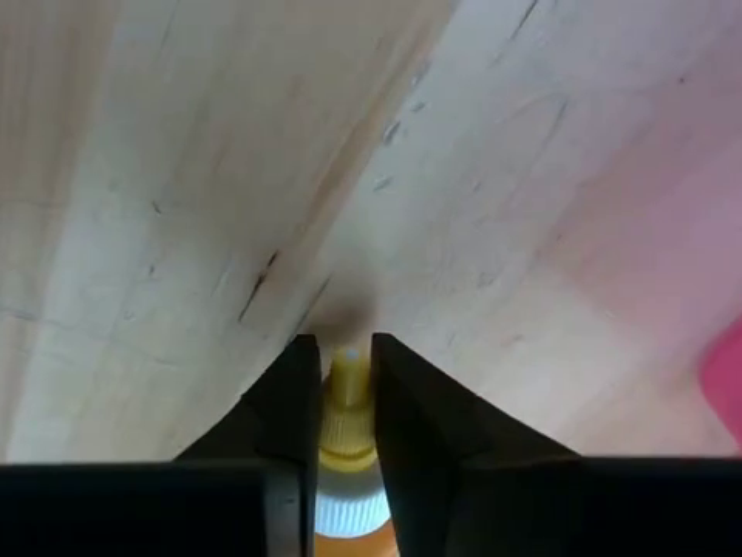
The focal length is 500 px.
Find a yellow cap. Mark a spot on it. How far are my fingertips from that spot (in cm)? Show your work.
Where the fingertips would meet: at (355, 359), depth: about 10.9 cm
Yellow cap: at (348, 454), depth: about 9.6 cm
Ahead = object depth - fingertip depth = 9.6 - 10.9 = -1.3 cm
Right of the fingertips: about -0.3 cm
Down from the fingertips: about 1.6 cm
Distance = sqrt(ahead^2 + right^2 + down^2) = sqrt((-1.3)^2 + (-0.3)^2 + 1.6^2) = 2.1 cm
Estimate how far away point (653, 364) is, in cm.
13.3
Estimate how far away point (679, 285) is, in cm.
11.6
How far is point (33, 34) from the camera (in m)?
0.07
